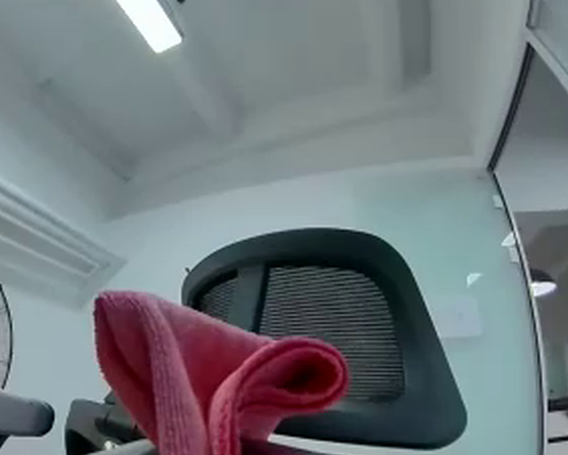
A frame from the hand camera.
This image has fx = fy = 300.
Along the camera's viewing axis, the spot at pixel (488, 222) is 1.72 m out.
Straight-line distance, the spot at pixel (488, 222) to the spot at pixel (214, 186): 1.98 m.
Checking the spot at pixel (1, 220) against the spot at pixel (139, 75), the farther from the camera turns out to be the spot at pixel (139, 75).
